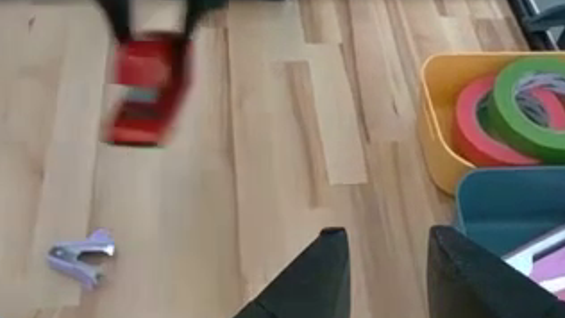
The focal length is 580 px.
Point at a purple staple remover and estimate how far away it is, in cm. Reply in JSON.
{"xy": [99, 245], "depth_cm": 51.3}
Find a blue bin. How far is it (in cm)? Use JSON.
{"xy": [515, 202], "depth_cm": 56.6}
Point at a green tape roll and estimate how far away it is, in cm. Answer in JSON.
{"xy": [560, 147], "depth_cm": 55.2}
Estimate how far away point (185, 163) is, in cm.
59.0
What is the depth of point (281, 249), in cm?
54.8
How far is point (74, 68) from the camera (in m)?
0.646
